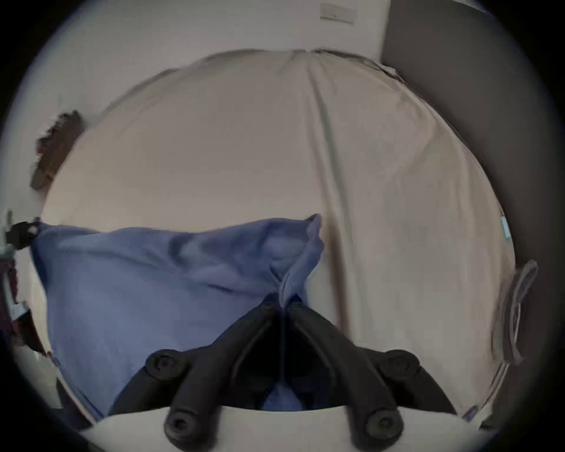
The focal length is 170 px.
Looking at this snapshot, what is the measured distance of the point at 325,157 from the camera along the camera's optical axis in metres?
0.17

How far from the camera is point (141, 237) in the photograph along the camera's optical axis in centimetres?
12.9

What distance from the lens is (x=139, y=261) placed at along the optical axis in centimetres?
12.5

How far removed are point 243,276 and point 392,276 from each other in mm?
125

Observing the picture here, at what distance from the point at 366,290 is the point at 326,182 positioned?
10.7 cm

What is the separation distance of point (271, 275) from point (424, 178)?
227 millimetres

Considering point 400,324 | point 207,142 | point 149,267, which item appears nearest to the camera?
point 400,324

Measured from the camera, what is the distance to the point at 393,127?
21.0 centimetres

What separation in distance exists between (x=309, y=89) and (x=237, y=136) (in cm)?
19.8

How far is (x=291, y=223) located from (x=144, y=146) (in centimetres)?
28.3

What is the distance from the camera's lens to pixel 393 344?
0.10 metres

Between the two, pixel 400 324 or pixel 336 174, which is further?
pixel 336 174

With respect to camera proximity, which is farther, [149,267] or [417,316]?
[149,267]

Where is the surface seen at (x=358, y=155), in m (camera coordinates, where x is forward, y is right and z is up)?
(0.175, 0.090, 0.084)

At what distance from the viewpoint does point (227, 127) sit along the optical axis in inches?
7.80

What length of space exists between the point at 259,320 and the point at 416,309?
5.47 inches

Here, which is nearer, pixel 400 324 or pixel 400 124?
pixel 400 324

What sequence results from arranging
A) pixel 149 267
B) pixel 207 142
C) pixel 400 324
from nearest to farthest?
pixel 400 324 < pixel 149 267 < pixel 207 142

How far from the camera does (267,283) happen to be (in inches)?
4.75

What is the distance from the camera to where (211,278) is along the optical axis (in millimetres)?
123

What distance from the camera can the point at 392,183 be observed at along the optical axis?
16.0 cm

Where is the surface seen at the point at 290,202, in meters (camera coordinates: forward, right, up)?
(0.150, 0.008, 0.021)

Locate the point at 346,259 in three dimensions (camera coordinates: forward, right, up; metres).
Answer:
(0.129, 0.053, -0.027)
